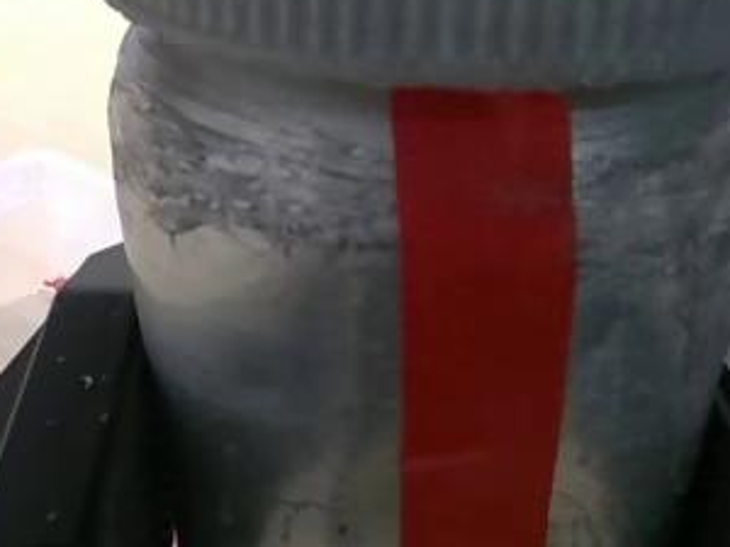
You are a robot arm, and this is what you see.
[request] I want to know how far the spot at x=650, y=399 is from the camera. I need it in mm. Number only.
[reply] 64
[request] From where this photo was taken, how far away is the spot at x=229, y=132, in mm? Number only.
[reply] 57
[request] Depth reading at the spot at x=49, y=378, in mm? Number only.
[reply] 68
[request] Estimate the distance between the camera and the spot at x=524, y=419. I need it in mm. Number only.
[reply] 61
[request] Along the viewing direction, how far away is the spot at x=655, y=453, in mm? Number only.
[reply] 66
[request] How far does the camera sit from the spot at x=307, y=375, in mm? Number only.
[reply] 61
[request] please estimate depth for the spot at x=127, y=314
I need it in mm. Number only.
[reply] 73
